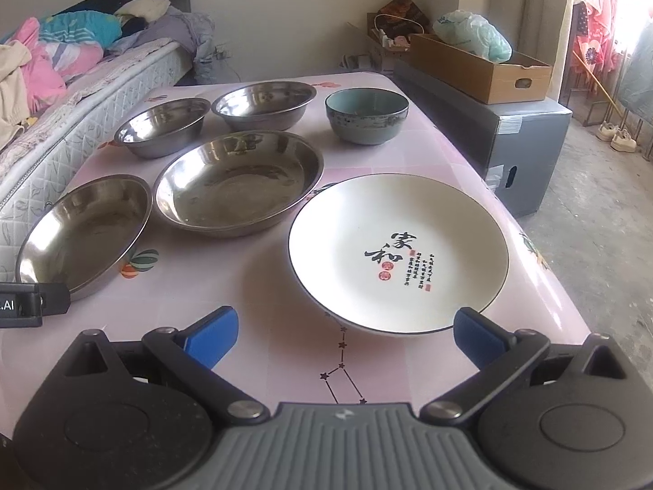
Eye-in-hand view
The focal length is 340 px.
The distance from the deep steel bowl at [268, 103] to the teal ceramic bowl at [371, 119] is twenty-two centimetres.
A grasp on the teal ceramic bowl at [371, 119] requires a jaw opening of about ten centimetres.
